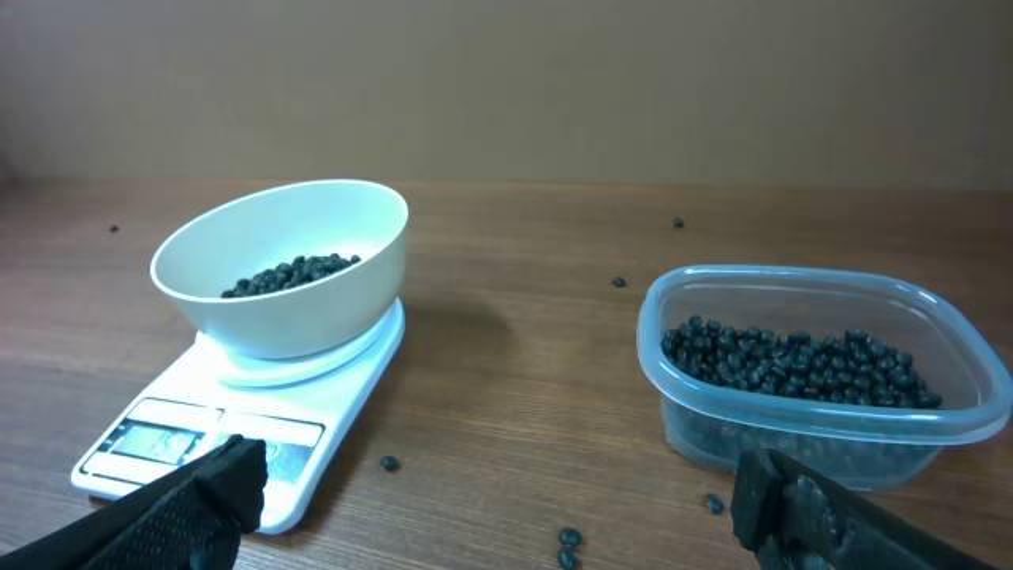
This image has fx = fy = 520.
the white bowl physical width - 5.3 in
the white bowl depth value - 16.5 in
